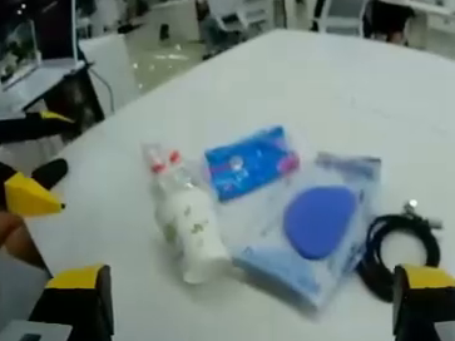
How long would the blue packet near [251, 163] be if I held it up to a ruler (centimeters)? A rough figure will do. 12 cm, roughly.
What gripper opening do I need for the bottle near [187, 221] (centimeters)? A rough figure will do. Around 6 cm, I'd say.
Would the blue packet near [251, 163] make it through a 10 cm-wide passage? Yes
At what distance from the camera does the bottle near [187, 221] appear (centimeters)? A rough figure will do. The camera is 25 cm from the bottle near [187, 221].
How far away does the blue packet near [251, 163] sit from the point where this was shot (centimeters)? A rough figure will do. 37 cm from the camera.
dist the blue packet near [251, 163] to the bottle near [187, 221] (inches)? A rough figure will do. Roughly 6 in.
